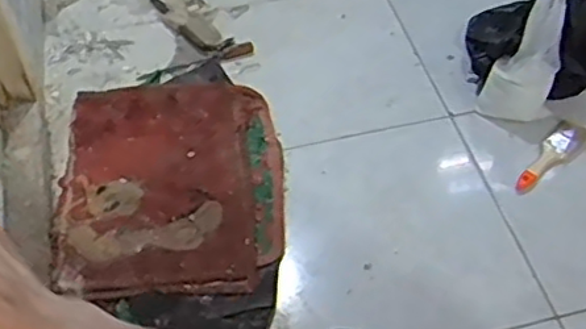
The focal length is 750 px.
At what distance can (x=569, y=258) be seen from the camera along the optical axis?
1.091 m

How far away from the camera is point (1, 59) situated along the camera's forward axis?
1.215 meters

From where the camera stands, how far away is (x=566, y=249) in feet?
3.600

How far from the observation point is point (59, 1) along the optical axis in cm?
154.7

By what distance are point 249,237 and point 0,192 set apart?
406 millimetres

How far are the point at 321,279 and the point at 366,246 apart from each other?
0.283 ft

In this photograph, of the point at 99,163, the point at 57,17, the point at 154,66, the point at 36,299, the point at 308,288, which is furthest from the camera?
the point at 57,17

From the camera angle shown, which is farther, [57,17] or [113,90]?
[57,17]

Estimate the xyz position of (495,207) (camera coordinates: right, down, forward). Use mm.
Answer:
(308, 65, 1146)

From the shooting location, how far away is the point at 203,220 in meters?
1.137

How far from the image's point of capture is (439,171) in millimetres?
1202

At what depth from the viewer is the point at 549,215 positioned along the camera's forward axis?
113.2cm

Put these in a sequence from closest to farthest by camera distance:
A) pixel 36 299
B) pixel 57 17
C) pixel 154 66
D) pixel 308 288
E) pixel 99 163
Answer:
pixel 36 299 < pixel 308 288 < pixel 99 163 < pixel 154 66 < pixel 57 17

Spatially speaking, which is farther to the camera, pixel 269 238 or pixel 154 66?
pixel 154 66

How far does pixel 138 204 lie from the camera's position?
1.174 m

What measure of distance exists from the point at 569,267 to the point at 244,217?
48.2cm

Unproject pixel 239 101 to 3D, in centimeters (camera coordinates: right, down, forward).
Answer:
(-9.3, -10.8, 130.0)

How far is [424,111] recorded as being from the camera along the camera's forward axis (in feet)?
4.340

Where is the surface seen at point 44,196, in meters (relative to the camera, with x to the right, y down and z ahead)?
(-0.390, 0.050, 1.187)

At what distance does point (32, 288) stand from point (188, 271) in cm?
81.0

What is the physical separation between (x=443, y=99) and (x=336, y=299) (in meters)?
0.451

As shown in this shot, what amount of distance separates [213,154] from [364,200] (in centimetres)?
25.6

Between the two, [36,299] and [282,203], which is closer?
[36,299]
